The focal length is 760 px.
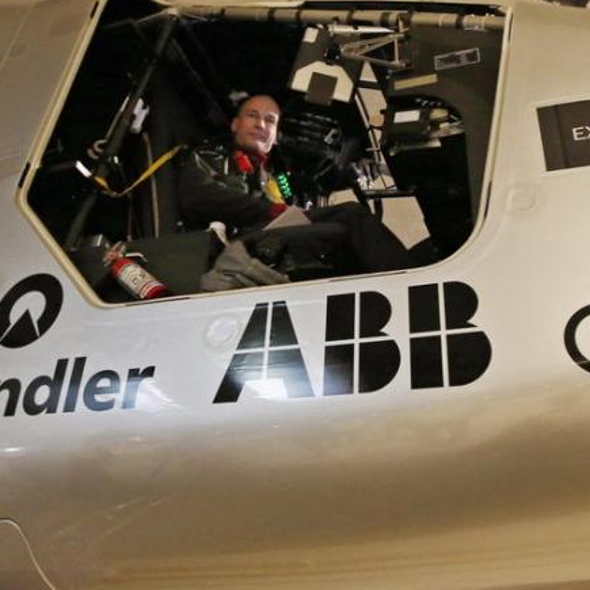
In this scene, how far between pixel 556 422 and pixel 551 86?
71 cm

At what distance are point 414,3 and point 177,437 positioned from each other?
1235mm

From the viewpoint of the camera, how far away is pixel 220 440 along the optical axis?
4.23 feet

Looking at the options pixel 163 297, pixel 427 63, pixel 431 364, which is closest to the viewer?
pixel 431 364

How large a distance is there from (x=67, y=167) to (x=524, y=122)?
1075mm

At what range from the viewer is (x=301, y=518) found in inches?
50.5

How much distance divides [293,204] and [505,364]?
58.0 inches

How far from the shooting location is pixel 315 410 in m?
1.25

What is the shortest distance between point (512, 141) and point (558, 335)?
43cm

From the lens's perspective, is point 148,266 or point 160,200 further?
point 160,200

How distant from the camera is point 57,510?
4.55 feet

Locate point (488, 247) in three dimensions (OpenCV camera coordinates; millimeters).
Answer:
(333, -82, 1296)

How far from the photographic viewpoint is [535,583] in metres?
1.27

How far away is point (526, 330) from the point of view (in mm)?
1187

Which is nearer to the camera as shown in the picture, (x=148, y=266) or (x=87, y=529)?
(x=87, y=529)

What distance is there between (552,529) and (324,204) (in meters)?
1.74

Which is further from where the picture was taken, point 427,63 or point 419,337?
point 427,63

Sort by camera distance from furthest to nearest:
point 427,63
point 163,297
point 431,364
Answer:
point 427,63, point 163,297, point 431,364

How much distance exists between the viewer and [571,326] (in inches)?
46.0

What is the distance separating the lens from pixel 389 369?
1.23 m

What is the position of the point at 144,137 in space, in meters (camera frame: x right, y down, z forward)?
(-0.44, -0.46, 2.26)

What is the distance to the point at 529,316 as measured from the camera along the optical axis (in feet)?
3.93

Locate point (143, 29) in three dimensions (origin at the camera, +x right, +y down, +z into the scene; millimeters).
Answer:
(-426, -748, 2159)
